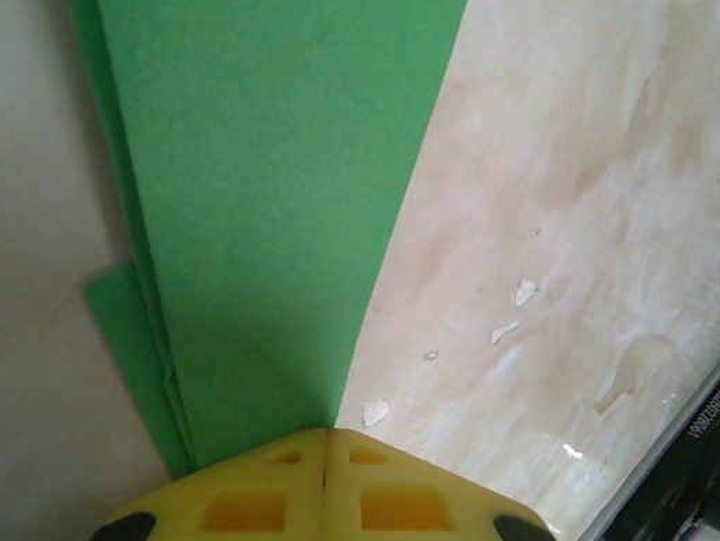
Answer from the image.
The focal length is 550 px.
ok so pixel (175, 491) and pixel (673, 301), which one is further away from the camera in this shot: pixel (673, 301)
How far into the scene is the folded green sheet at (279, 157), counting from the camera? 6.4 cm
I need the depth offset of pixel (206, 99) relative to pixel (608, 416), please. -14.6 cm
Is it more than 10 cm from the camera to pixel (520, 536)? no
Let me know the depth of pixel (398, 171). 8.0 cm
